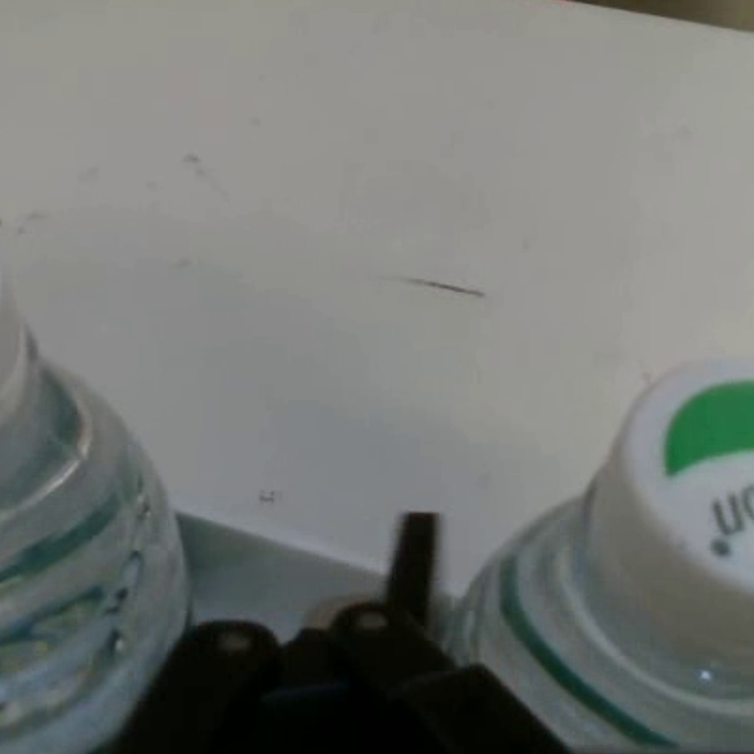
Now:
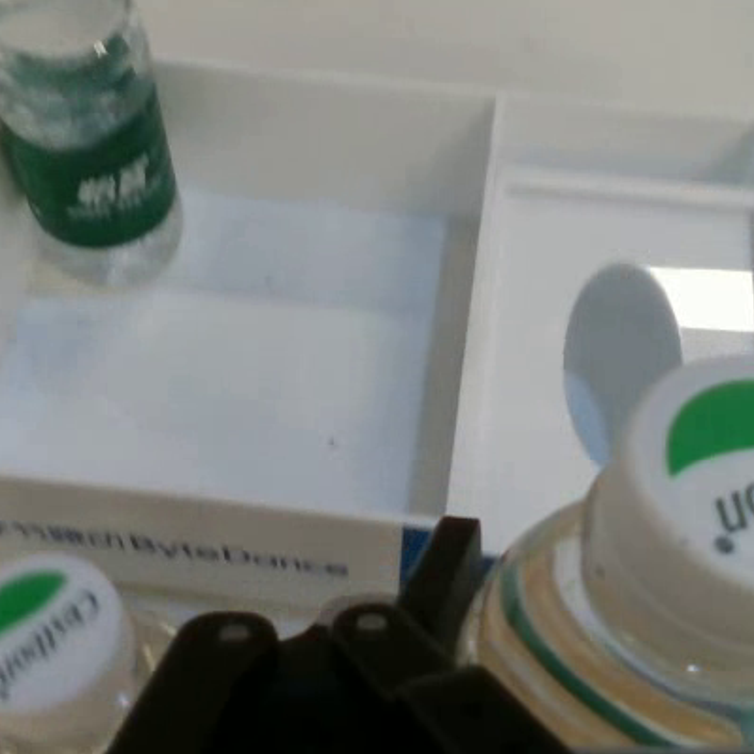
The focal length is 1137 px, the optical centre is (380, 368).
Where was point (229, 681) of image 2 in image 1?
on the gripper
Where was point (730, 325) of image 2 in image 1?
out of view
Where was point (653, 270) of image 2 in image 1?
out of view
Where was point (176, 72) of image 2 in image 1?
[245, 546]
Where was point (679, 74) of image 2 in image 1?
out of view
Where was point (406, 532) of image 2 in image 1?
out of view
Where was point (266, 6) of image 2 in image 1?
[420, 317]
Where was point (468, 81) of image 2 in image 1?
hidden
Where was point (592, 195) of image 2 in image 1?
out of view
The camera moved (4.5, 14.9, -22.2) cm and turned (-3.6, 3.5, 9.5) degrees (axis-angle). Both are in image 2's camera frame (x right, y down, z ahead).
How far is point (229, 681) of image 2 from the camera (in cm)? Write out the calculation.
In image 1: it moves with the camera, so can't triangulate
Depth by eye ≈ 12.3 cm
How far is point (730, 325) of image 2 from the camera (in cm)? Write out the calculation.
In image 1: out of view, so can't triangulate
Depth by eye ≈ 39.3 cm
